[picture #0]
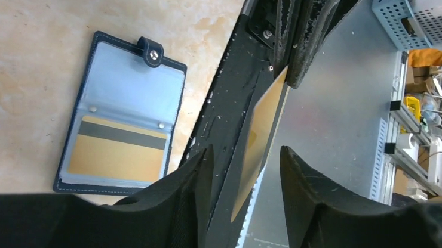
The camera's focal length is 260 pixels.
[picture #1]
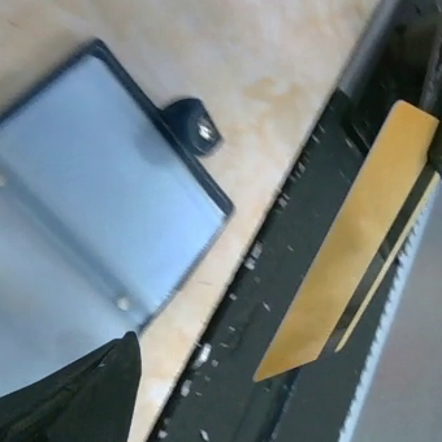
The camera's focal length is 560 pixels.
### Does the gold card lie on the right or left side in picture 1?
right

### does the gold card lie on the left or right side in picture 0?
left

